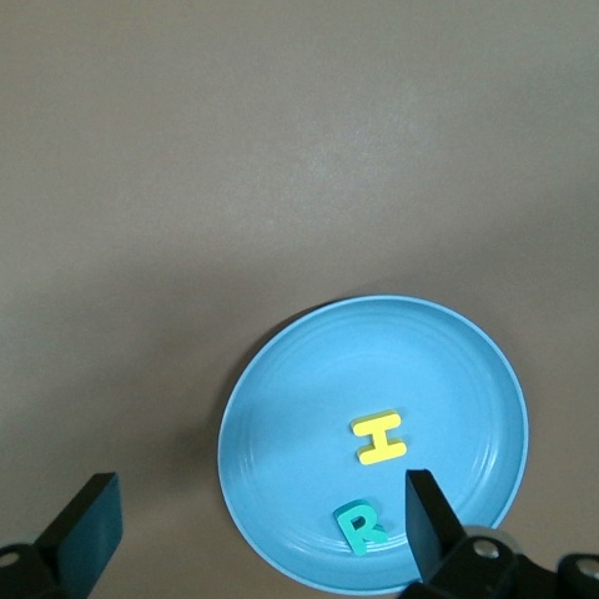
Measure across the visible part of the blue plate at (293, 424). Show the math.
Real size ~ 19.7 cm
Edges: (237, 528), (501, 353)
Size in pixels = sqrt((501 - 237)**2 + (528 - 353)**2) = 317 px
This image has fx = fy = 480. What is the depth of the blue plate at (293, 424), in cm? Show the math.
Depth = focal length * real size / size in pixels = 480 * 19.7 / 317 = 29.8 cm
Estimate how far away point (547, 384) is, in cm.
33.3
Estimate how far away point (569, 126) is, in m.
0.311
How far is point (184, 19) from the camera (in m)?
0.280
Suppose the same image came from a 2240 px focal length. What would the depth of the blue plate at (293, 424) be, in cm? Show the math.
Depth = focal length * real size / size in pixels = 2240 * 19.7 / 317 = 139.2 cm
